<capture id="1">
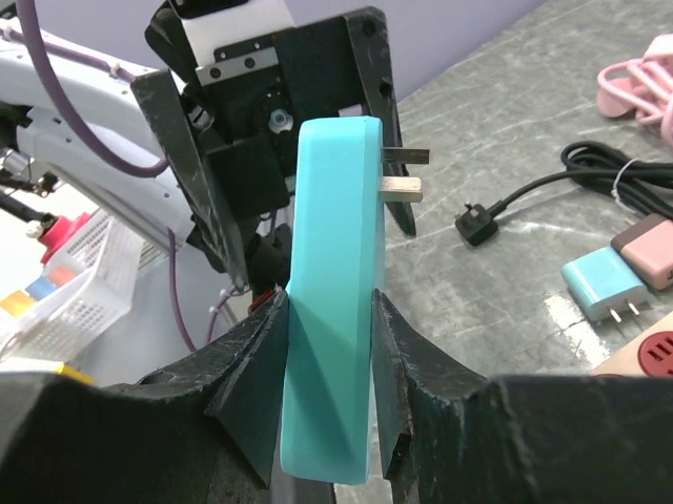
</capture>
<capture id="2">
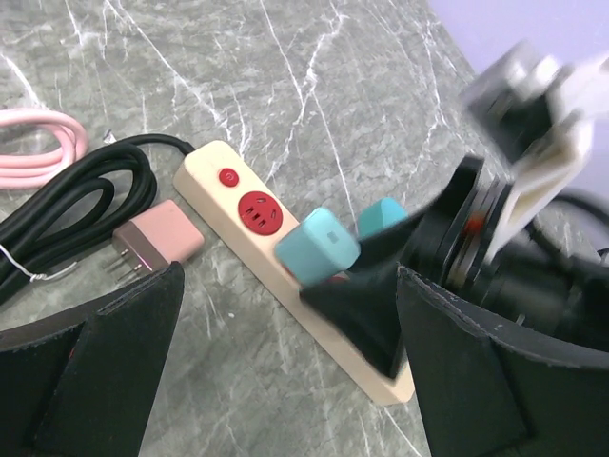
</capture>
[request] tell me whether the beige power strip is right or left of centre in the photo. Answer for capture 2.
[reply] left
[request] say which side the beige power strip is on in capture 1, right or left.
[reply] right
